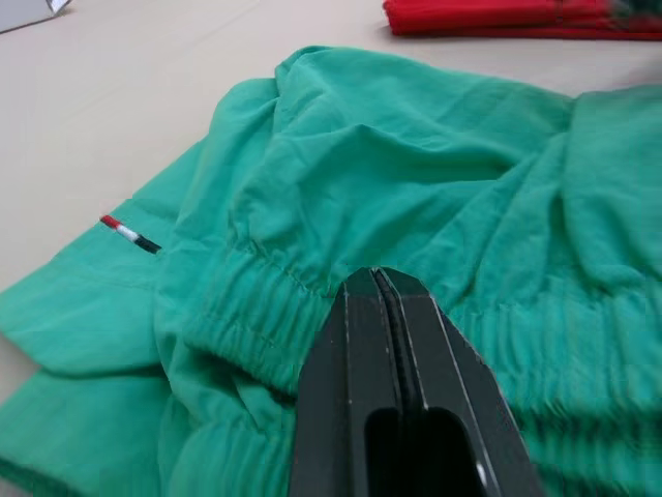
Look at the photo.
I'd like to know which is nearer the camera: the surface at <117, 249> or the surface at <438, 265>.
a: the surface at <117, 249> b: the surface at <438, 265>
b: the surface at <438, 265>
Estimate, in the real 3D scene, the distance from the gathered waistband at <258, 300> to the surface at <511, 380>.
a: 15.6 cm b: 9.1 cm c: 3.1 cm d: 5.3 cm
d: 5.3 cm
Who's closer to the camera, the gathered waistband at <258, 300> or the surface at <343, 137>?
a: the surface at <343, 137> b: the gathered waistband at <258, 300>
b: the gathered waistband at <258, 300>
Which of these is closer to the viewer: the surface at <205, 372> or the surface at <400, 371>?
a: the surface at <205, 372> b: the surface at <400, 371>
b: the surface at <400, 371>
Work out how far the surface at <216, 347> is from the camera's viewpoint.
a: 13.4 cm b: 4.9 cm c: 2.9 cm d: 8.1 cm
d: 8.1 cm
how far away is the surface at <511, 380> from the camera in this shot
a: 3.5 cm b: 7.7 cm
b: 7.7 cm
